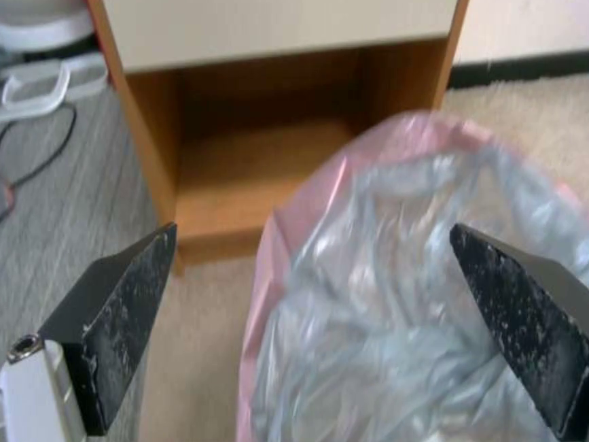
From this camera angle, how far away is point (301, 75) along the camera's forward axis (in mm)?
716

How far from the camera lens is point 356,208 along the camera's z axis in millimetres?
218

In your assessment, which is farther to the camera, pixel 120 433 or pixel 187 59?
pixel 120 433

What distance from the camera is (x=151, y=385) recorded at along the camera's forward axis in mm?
452

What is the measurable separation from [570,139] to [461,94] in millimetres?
242

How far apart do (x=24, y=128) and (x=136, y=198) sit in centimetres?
37.3

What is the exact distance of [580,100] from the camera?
2.765ft

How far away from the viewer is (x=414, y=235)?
0.213 metres

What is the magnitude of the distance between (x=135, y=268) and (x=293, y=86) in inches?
26.50

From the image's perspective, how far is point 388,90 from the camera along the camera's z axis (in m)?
0.578

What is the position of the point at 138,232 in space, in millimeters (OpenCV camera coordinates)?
(-288, 15, 602)

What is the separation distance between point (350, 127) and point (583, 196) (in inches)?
18.52

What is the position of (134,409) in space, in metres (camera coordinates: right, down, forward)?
(-0.213, 0.189, 0.430)

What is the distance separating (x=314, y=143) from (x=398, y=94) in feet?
0.536

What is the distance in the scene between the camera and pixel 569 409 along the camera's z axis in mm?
75

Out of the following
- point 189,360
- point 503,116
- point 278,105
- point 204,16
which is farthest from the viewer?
point 503,116

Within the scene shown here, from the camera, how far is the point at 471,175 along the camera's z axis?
22.8 cm

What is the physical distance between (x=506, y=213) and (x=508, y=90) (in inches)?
32.50

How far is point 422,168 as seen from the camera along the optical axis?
0.234m

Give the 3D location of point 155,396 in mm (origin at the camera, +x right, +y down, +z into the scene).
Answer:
(-191, 180, 443)

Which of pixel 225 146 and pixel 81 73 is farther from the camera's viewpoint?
pixel 81 73

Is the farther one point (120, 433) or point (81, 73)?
point (81, 73)

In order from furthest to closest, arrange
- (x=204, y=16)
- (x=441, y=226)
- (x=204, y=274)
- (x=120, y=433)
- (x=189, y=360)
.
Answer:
(x=204, y=274) → (x=189, y=360) → (x=120, y=433) → (x=204, y=16) → (x=441, y=226)
